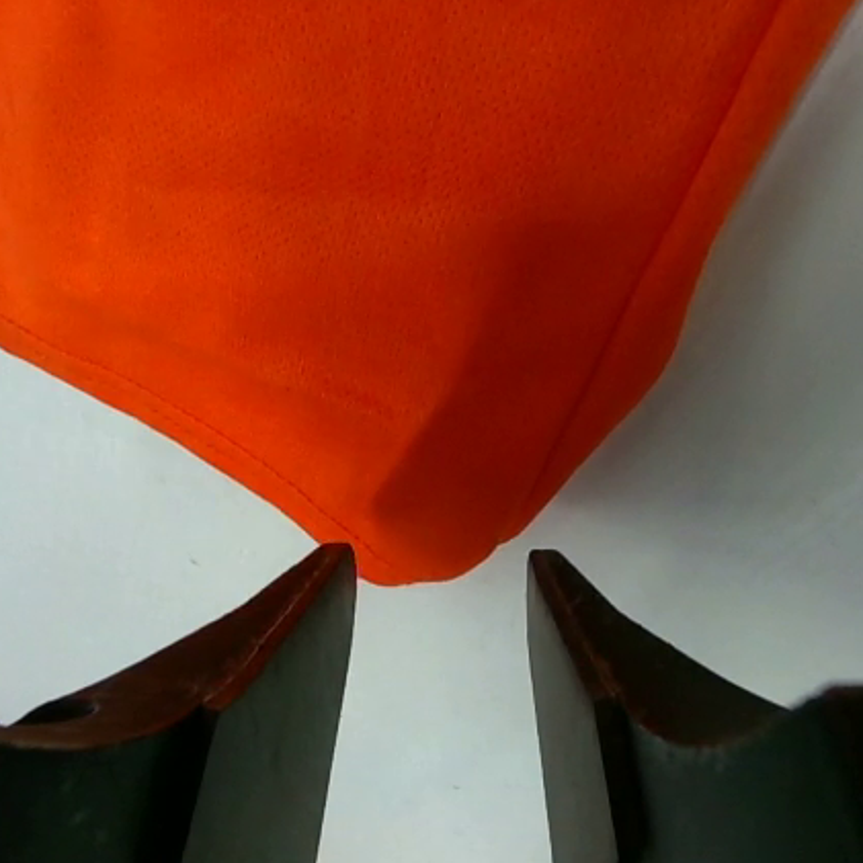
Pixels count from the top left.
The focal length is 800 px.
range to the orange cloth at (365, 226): 12.9 cm
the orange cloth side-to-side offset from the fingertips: left by 1.1 cm
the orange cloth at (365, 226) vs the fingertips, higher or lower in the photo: higher
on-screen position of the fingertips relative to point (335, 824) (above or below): above
